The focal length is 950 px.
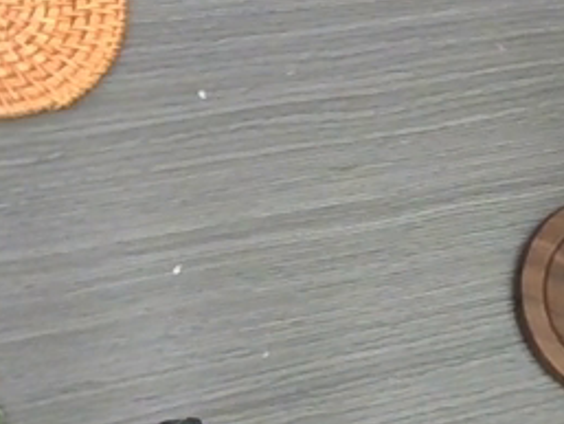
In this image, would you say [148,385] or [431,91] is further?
[431,91]

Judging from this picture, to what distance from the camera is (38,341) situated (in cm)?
35.9

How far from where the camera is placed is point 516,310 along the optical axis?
372 millimetres

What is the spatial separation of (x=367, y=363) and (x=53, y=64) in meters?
0.163

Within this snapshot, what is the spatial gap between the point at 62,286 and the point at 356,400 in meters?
0.114

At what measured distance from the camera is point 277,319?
366 millimetres

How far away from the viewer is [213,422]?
35.1 centimetres

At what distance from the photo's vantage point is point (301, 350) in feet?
1.189

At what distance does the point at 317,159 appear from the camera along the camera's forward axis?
15.38 inches

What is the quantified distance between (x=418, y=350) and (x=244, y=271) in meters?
0.073

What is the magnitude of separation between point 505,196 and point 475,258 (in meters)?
0.031

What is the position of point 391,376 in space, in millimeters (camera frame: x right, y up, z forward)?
(42, -63, 360)

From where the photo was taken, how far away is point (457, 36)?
1.362 ft

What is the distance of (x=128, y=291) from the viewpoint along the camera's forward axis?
0.367 m

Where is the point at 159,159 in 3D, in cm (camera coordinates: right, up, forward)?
(-4.4, 1.9, 38.6)

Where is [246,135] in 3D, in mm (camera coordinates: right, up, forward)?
(-12, 30, 392)

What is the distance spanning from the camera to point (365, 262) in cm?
37.6

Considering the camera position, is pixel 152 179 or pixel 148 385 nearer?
pixel 148 385

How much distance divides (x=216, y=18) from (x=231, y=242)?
0.096 m

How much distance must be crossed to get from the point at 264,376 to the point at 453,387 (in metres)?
0.072
